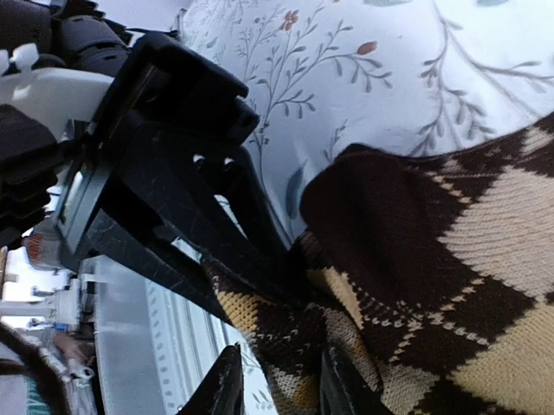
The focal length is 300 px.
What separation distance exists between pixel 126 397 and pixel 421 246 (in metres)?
0.419

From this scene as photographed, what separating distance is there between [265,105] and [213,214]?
0.109 m

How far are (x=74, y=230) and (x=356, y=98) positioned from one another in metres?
0.131

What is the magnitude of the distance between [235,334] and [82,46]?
0.175 metres

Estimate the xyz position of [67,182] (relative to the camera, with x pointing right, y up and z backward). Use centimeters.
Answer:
(-8.3, 0.9, -9.6)

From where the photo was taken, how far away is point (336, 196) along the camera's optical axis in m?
0.105

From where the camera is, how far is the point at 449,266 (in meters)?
0.074

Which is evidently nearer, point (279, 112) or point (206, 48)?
point (279, 112)

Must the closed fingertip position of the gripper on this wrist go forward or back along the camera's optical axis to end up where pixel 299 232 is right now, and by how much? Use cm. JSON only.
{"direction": "forward", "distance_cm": 4.1}

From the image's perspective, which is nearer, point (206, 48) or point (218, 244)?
point (218, 244)

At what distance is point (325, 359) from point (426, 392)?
0.112ft

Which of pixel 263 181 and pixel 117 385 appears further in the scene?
pixel 117 385

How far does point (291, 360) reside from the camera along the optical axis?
0.269 ft

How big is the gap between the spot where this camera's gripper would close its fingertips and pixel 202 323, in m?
0.107

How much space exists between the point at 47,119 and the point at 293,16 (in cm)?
16.7

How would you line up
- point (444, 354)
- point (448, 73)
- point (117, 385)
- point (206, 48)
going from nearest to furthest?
point (444, 354) → point (448, 73) → point (206, 48) → point (117, 385)

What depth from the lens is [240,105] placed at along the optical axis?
122 mm

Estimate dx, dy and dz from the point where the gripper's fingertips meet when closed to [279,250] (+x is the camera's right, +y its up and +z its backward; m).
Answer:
(-0.001, 0.035, -0.023)

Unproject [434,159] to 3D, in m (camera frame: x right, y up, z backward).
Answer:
(0.053, 0.016, -0.091)

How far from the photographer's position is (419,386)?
7.1 cm

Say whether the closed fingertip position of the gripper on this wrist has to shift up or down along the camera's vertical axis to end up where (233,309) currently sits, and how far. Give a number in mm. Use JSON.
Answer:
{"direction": "up", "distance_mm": 19}

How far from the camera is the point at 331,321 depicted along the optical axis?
0.092 meters

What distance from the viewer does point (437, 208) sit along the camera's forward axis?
0.081 m

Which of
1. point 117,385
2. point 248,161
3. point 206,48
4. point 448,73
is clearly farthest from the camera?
point 117,385

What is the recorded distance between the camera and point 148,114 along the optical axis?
0.094 m

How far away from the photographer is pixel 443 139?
91 mm

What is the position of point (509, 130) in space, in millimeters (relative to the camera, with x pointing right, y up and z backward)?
(74, 24, -72)
